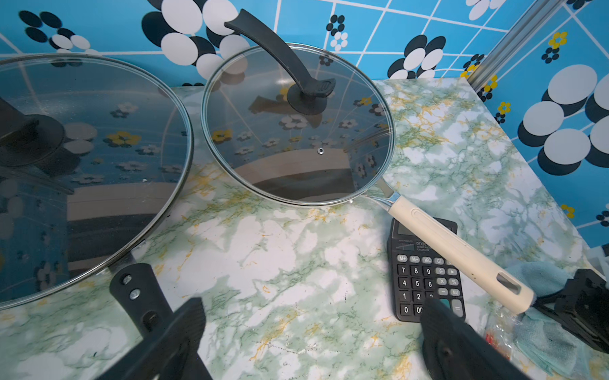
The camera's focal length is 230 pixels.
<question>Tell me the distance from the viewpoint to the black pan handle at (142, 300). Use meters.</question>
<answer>0.217</answer>
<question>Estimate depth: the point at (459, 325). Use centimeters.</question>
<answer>7.7</answer>
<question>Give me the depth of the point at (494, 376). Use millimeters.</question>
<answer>61</answer>
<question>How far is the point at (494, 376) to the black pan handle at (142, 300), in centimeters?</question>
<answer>26.1</answer>
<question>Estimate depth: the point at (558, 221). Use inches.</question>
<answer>18.9</answer>
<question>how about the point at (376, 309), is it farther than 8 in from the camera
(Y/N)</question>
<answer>Y</answer>
